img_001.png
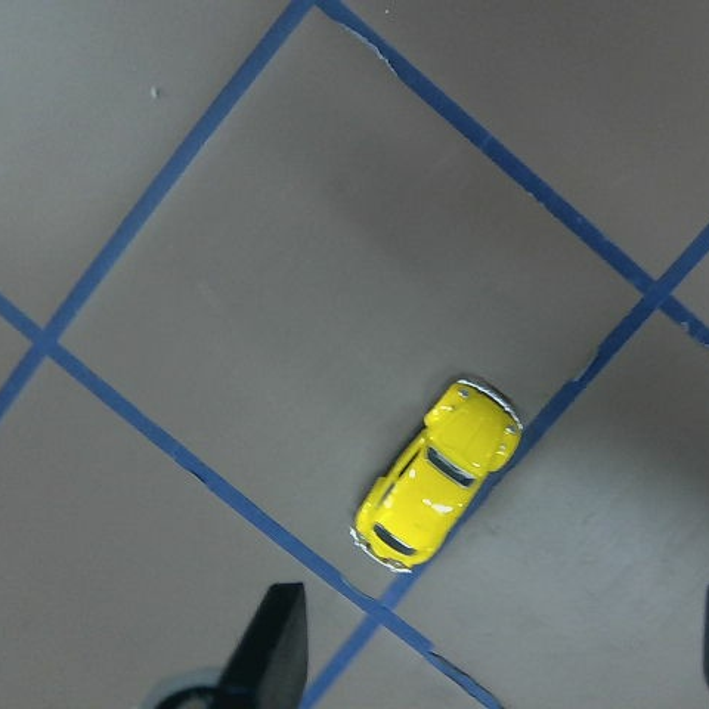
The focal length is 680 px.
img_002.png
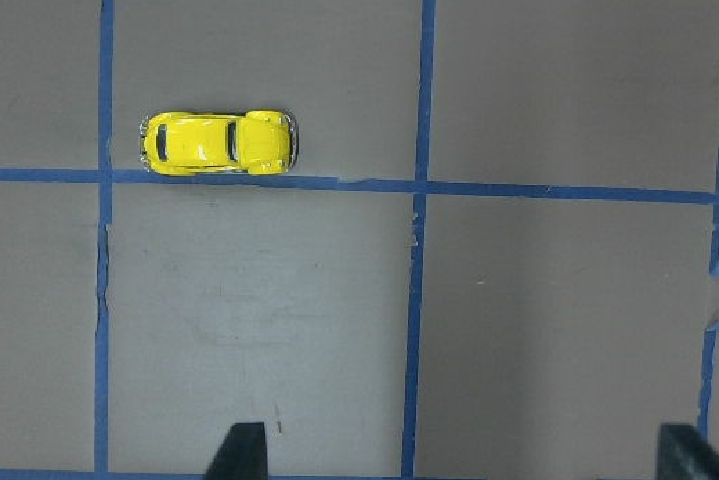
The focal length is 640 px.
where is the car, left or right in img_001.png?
Right.
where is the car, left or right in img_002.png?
Left.
